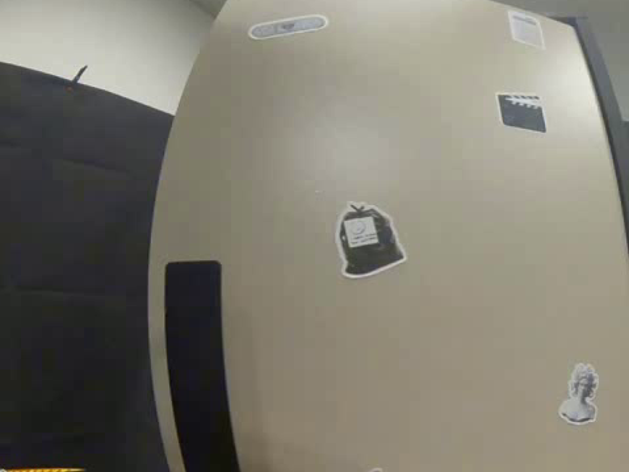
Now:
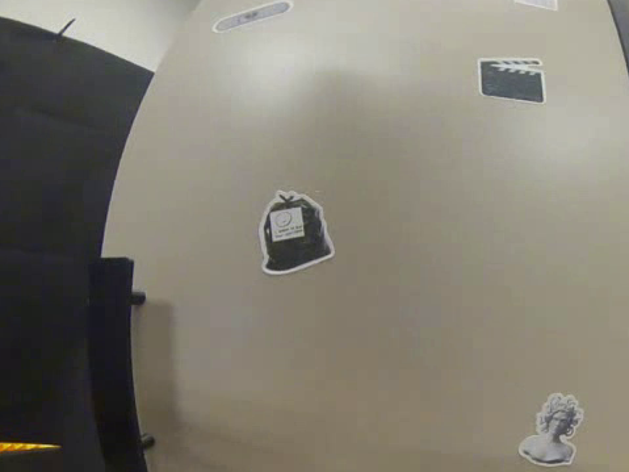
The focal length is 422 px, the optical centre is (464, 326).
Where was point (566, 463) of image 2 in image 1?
[593, 420]
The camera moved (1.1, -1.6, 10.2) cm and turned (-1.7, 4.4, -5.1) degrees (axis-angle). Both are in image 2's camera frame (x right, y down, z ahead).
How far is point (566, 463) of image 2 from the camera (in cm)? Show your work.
Match in image 1: (593, 420)
Lens distortion: too large to triangulate
Depth by eye ≈ 21.6 cm
